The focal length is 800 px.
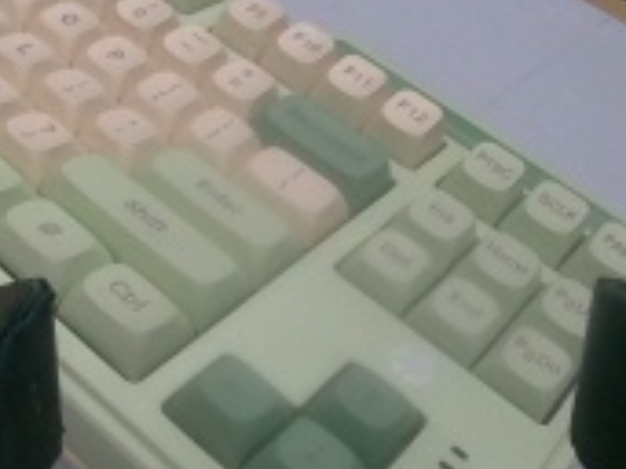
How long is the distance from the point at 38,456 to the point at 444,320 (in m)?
0.108

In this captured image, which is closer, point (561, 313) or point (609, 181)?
point (561, 313)

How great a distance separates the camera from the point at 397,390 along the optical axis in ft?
0.545

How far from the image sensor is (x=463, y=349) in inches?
6.94

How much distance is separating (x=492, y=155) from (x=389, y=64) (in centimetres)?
5.6

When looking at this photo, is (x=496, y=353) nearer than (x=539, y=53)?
Yes

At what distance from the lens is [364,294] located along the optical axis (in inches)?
7.21

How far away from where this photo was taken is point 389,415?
0.154 meters

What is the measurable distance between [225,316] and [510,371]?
0.062m

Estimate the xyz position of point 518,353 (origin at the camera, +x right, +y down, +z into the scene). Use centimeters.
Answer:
(4.4, 2.6, 17.5)

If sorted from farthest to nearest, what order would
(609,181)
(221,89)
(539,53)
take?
(539,53) > (609,181) > (221,89)

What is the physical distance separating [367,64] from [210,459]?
13.0cm

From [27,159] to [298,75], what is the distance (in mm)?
84

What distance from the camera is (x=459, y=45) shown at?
354 mm

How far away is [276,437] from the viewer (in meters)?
0.145

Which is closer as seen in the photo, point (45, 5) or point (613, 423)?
point (613, 423)

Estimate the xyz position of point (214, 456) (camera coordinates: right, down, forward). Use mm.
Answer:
(-18, 41, 143)

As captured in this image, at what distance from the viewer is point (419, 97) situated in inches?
8.90

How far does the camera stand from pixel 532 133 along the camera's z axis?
0.318 m

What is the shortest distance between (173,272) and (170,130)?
0.051 meters

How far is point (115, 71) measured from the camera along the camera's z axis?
0.209m

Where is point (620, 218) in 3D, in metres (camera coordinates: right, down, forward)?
(0.085, -0.004, 0.230)

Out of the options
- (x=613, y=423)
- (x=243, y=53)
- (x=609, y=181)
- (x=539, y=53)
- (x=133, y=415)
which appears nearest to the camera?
(x=613, y=423)
